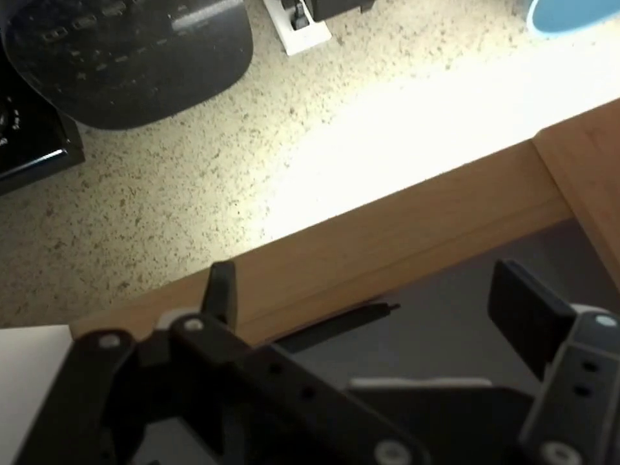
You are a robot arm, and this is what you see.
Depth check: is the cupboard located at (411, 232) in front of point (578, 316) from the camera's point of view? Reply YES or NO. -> NO
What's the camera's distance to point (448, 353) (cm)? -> about 56.9 centimetres
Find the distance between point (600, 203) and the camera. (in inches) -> about 13.5 inches
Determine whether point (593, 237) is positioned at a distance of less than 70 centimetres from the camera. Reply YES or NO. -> YES
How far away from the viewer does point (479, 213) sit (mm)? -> about 370 millimetres
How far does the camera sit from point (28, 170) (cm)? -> about 57.5 centimetres
